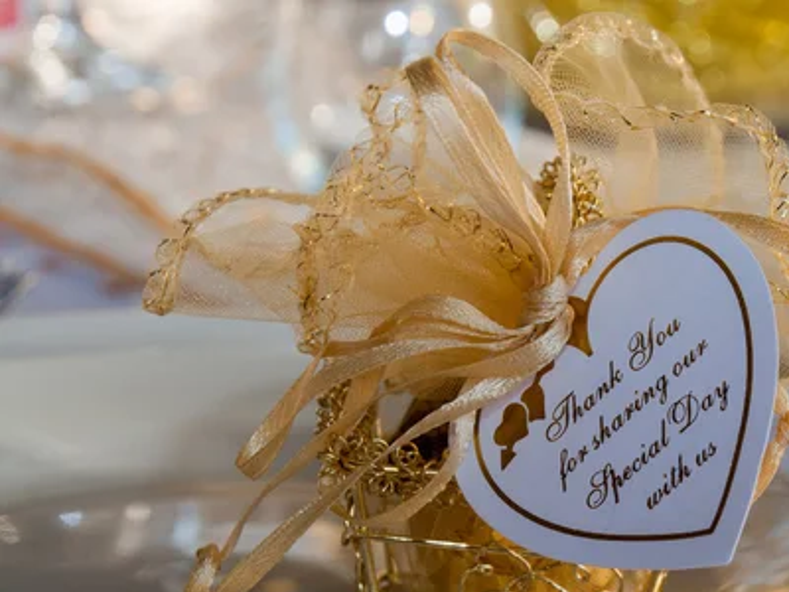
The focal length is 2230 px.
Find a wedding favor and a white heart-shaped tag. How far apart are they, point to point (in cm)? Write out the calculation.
Wedding favor: pixel (541, 346), depth ≈ 33.1 cm
White heart-shaped tag: pixel (640, 407), depth ≈ 33.5 cm
Difference in the image plane ≈ 1.7 cm
Depth difference = 33.5 - 33.1 = 0.4 cm
Straight-line distance = √(difference in the image plane² + depth difference²) = √(1.7² + 0.4²) = 1.7 cm
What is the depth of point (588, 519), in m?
0.335
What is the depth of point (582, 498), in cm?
33.5
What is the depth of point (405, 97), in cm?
33.8
